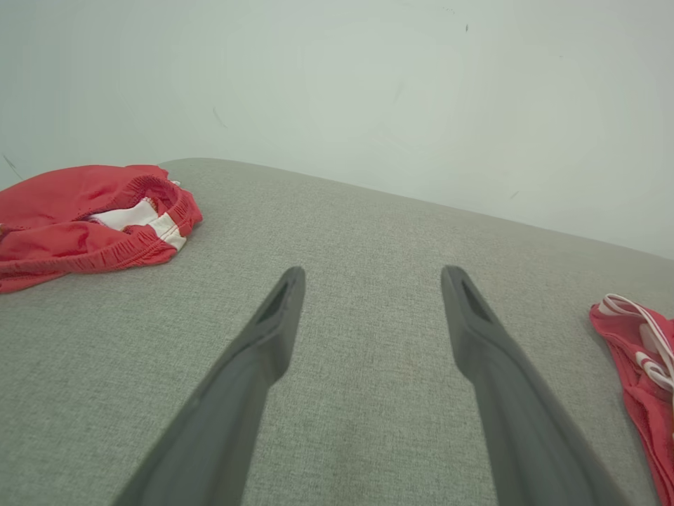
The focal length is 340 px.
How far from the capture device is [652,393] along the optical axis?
207 millimetres

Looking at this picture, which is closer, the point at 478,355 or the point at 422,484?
the point at 478,355

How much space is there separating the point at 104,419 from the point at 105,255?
0.396 feet

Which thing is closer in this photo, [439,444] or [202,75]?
[439,444]

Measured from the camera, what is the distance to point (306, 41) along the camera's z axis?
0.572 m

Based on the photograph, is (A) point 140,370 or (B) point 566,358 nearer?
(A) point 140,370

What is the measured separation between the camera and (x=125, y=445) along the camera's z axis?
17.5cm

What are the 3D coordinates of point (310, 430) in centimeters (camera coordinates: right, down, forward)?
(-1.5, 10.0, 18.8)

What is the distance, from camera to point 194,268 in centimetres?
28.0

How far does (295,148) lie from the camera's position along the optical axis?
656mm

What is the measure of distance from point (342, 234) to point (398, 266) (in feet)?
0.230

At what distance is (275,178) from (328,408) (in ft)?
1.107

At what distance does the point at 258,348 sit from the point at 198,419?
0.066 ft

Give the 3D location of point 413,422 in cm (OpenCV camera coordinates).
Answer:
(4.5, 10.2, 19.6)

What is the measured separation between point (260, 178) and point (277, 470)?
36.4cm

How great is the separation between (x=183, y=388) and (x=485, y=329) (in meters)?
0.184

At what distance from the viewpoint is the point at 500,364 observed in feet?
0.227

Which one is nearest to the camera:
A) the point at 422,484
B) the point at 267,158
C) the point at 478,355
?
the point at 478,355

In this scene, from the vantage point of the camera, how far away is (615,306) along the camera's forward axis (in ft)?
0.833

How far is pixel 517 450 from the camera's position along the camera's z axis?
0.184 feet

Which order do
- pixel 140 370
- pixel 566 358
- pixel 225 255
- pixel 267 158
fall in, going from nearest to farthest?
pixel 140 370, pixel 566 358, pixel 225 255, pixel 267 158

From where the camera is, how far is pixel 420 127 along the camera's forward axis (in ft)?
1.981

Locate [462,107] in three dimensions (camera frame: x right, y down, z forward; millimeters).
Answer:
(216, -252, 577)
